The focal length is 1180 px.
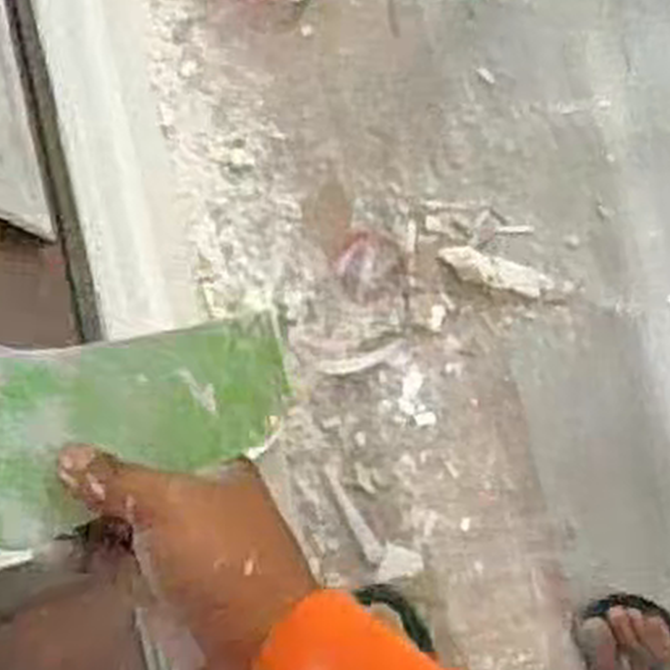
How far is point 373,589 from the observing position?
122.4cm

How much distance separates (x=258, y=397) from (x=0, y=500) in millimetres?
119

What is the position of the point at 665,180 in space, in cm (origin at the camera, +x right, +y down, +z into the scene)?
(35.3, -16.5, 124.1)

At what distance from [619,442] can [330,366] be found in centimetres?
31.8

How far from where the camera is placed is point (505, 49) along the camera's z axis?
126.4 cm

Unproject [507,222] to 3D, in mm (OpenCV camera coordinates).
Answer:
(182, -118, 1236)

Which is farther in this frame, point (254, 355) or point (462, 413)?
point (462, 413)

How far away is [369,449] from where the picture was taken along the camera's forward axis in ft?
4.07

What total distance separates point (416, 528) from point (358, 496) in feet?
0.23

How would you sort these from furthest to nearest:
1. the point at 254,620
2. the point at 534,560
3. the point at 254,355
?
1. the point at 534,560
2. the point at 254,355
3. the point at 254,620

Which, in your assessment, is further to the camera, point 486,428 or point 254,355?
point 486,428

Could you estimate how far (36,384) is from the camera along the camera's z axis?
490mm

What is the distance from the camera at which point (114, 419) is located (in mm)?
484

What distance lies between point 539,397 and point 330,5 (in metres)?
0.48

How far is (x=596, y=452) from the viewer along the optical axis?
124.2 centimetres

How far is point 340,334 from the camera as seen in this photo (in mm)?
1255

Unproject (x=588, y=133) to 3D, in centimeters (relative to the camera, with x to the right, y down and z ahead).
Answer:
(27.2, -21.6, 125.1)

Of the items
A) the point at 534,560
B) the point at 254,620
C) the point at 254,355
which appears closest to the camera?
the point at 254,620

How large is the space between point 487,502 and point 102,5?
62.0 cm

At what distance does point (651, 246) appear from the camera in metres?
1.24

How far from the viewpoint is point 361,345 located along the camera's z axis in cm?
125.2

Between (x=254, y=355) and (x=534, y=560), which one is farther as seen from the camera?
(x=534, y=560)

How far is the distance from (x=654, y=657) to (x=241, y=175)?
654 mm
